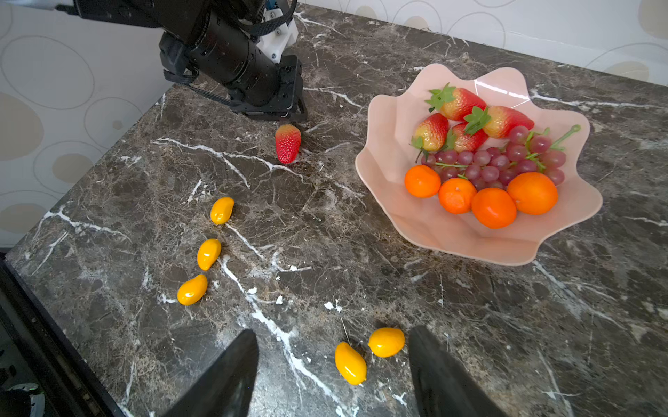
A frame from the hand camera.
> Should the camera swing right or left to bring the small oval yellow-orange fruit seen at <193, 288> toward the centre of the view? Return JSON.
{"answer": "left"}
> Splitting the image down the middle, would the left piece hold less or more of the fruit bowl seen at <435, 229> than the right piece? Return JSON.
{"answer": "less"}
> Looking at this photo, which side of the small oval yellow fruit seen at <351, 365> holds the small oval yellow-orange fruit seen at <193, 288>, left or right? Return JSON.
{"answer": "left"}
